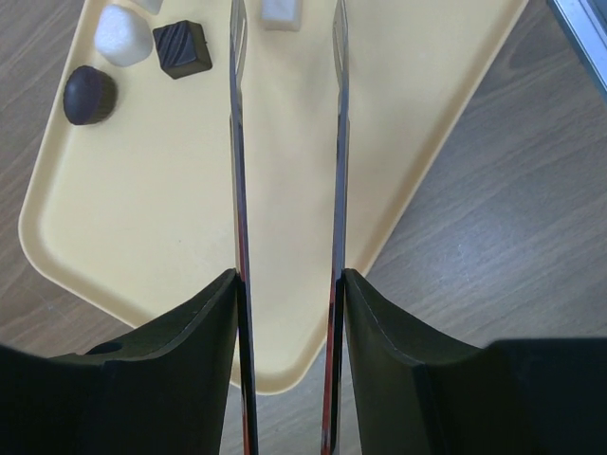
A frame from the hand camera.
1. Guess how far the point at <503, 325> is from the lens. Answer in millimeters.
229 mm
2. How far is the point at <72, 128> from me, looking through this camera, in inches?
9.6 in
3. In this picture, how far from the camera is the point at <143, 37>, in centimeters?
21.9 cm
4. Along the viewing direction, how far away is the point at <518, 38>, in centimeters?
19.7 cm
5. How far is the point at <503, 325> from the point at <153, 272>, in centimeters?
23.2 cm
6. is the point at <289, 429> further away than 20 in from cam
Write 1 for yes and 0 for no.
0
